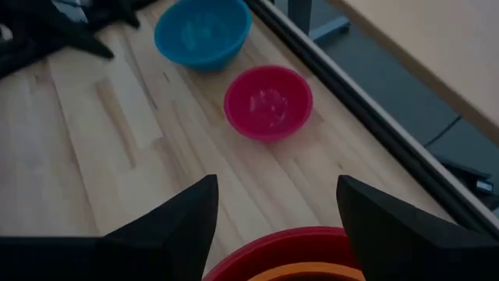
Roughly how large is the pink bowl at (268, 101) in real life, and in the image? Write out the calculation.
Physical span ~ 11.7 cm
Edge pixels: (224, 103), (313, 103)
Span in pixels = 313 - 224 = 89 px
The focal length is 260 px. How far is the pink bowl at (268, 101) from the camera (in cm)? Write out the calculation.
Depth = focal length * physical span / span in pixels = 260 * 11.7 / 89 = 34.2 cm
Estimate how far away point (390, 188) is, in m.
0.320
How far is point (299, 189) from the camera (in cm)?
33.4
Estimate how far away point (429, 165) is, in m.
0.311
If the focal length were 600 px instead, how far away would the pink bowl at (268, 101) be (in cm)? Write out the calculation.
Depth = focal length * physical span / span in pixels = 600 * 11.7 / 89 = 78.9 cm
